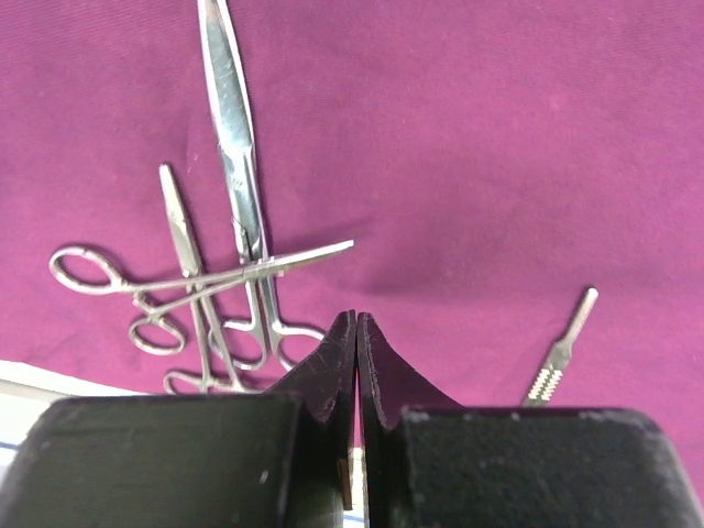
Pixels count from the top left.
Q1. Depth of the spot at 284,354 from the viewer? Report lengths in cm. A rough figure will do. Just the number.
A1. 19

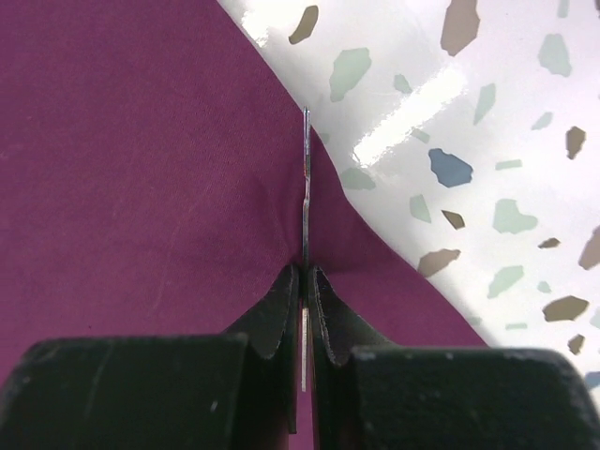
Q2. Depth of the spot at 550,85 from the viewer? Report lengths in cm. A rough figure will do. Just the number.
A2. 14

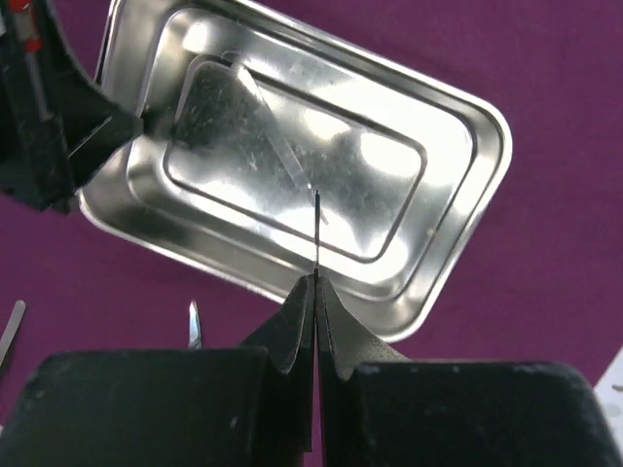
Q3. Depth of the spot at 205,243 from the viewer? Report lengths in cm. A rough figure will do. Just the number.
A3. 29

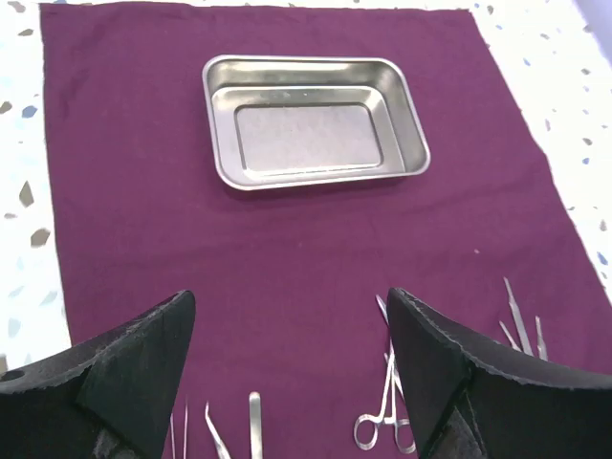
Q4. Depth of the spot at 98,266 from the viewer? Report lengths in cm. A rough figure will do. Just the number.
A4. 34

